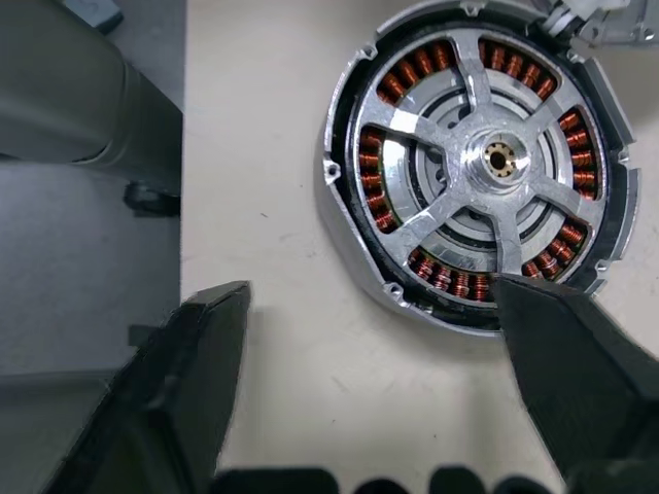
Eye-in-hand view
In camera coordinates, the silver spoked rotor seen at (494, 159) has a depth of 11.6 cm.
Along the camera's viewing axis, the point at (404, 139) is 11.8 cm out.
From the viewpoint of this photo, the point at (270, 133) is 12.8 cm away.
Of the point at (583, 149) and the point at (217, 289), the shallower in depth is the point at (217, 289).
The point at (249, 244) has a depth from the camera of 12.4 cm.
